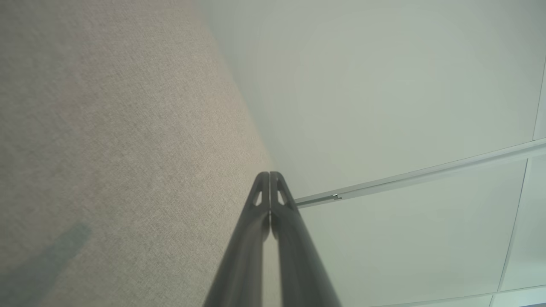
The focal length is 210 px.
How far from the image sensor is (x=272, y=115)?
76.7 cm

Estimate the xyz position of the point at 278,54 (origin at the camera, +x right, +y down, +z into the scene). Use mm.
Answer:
(24, -291, 651)

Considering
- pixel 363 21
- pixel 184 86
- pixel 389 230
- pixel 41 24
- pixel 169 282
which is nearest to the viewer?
pixel 41 24

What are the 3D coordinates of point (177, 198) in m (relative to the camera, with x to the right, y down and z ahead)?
(-0.084, 0.045, 0.189)

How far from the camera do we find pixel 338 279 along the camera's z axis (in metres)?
1.14

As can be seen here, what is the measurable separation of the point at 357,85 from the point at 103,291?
2.342 feet

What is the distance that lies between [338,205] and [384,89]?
53.2 centimetres

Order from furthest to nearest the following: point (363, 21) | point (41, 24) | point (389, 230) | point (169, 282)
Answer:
point (389, 230) > point (363, 21) > point (169, 282) > point (41, 24)

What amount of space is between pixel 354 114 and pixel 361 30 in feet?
0.84

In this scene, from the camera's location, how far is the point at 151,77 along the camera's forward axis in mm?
196

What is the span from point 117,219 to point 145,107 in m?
0.09

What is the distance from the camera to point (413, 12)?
0.52 metres

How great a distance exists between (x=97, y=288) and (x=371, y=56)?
0.71m

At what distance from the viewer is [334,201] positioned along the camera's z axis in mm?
927

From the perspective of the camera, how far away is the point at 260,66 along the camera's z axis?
683 millimetres

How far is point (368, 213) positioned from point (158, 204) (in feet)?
3.15

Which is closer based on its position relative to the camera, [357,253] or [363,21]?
[363,21]

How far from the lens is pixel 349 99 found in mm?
687

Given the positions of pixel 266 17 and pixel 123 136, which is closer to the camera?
pixel 123 136

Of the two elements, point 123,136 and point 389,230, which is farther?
point 389,230

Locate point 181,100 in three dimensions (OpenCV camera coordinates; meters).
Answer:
(-0.096, -0.051, 0.226)

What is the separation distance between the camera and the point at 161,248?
6.54 inches

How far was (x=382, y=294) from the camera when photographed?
3.776 ft
